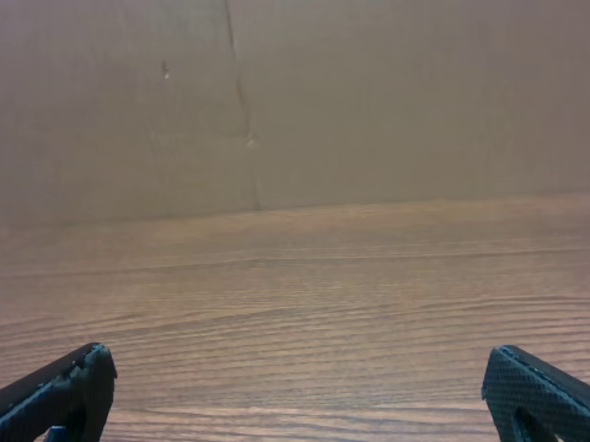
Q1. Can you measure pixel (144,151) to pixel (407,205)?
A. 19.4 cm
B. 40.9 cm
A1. B.

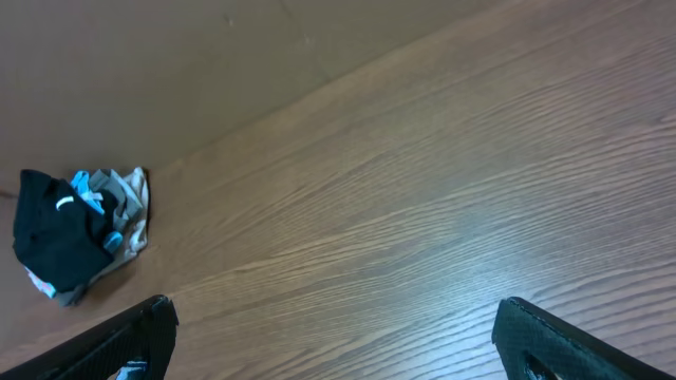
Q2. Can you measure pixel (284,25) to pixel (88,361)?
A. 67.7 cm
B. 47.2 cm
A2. A.

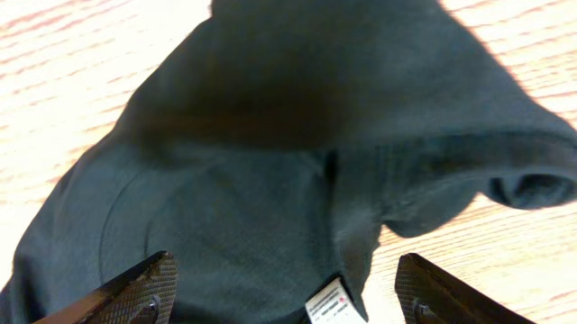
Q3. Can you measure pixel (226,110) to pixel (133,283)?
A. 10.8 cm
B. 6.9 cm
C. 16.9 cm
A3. A.

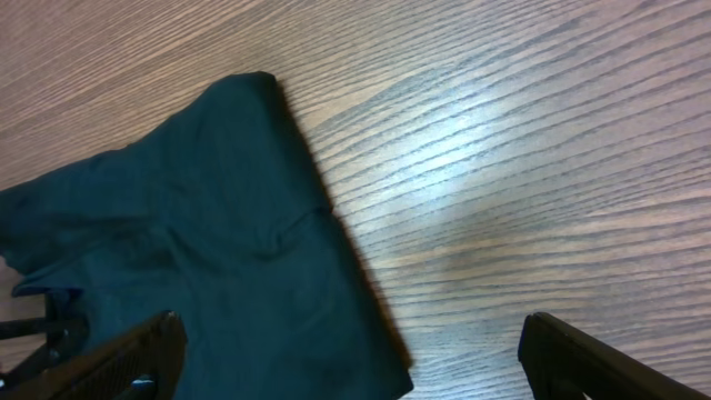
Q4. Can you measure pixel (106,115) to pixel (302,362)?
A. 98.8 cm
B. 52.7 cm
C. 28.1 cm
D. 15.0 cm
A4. C.

